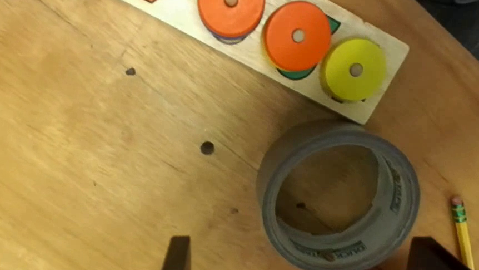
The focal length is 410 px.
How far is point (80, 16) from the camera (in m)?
0.26
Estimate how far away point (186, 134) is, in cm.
27.7
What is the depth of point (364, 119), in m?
0.26
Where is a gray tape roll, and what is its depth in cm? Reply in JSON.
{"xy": [342, 253], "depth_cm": 26.4}
